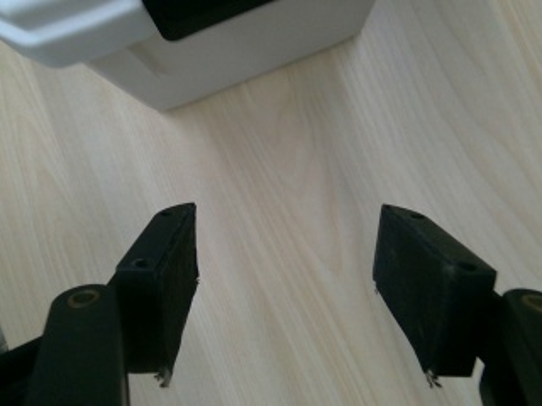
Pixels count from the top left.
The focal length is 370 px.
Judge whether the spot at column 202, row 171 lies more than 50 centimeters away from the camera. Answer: No.
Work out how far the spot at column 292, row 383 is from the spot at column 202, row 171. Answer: 15.6 centimeters.
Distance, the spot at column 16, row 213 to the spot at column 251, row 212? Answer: 17.2 centimeters.
